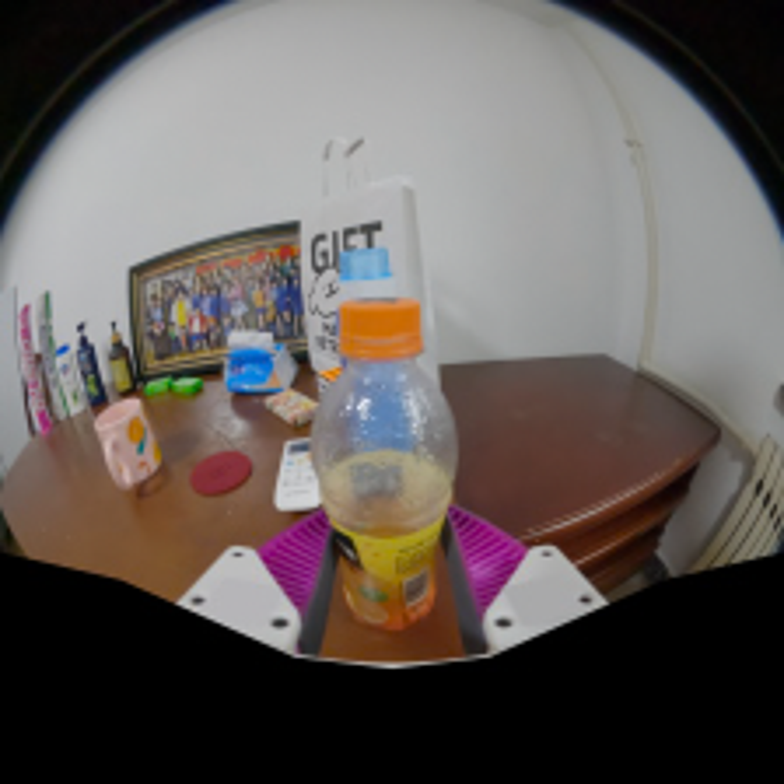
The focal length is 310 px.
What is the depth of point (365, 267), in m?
0.286
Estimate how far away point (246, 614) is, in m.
0.058
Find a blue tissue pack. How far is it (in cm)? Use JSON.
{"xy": [253, 362], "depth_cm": 57.1}
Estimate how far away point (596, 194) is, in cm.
71.7
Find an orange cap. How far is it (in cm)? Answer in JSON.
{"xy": [383, 330], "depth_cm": 9.3}
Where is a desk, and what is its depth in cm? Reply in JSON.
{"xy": [561, 428], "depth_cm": 48.3}
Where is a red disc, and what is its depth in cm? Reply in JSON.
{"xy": [222, 467], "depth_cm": 35.1}
